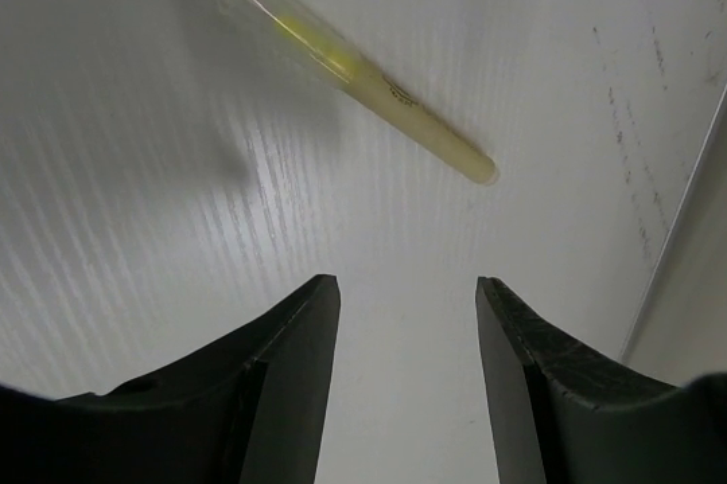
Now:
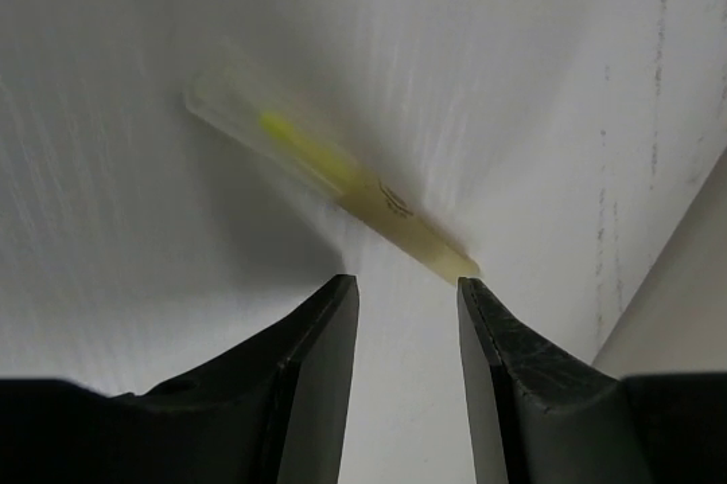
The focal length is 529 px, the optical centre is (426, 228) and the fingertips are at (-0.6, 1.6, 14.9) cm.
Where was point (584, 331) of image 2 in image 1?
[631, 248]
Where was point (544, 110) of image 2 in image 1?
[528, 8]
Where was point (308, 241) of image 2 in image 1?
[314, 121]
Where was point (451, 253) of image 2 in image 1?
[465, 148]
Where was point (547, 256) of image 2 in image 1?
[567, 159]
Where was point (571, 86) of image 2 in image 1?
out of view
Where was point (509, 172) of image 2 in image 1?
[507, 69]
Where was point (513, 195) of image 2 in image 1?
[517, 93]
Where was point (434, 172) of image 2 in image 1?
[434, 69]
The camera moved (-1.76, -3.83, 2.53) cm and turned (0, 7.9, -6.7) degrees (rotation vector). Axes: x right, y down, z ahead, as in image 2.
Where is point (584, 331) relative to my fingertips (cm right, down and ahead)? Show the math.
Match in image 1: (631, 248)
Lens distortion: small
Without the rotation = (631, 248) rotated by (0, -7.9, 6.7) degrees = (548, 266)
Shift in y = 266 - 331 = -65 px
Pixels from centre = 266 - 228 = 38 px
Depth = (focal length * move down - pixels from centre * move ahead) / shift = (529 * (-3.83) - 38 * 2.53) / (-65) = (-2026.07 - 96.14) / (-65) = -2122.21 / (-65) = 32.6 cm
Right of the camera ≈ 9.8 cm
Down from the camera ≈ 6.5 cm
From the fingertips = (right, down, depth) - fingertips = (9.8, 6.5, 32.6) - (-0.6, 1.6, 14.9) = (10.4, 4.9, 17.7) cm
Between the fingers? no
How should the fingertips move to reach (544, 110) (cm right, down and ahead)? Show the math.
Match in image 1: (528, 8)
Lens distortion: small
Without the rotation = (528, 8) rotated by (0, -7.9, 6.7) degrees = (478, 21)
Shift in y = 21 - 110 = -89 px
Pixels from centre = 21 - 228 = -207 px
Depth = (focal length * move down - pixels from centre * move ahead) / shift = (529 * (-3.83) - (-207) * 2.53) / (-89) = (-2026.07 - (-523.71)) / (-89) = -1502.36 / (-89) = 16.9 cm
Right of the camera = (x - centre x) * depth / focal length = (544 - 426) * 16.9 / 529 = 3.8 cm
Down from the camera = (y - centre y) * depth / focal length = (110 - 228) * 16.9 / 529 = -3.8 cm
From the fingertips = (right, down, depth) - fingertips = (3.8, -3.8, 16.9) - (-0.6, 1.6, 14.9) = (4.4, -5.4, 2.0) cm
Between the fingers? no
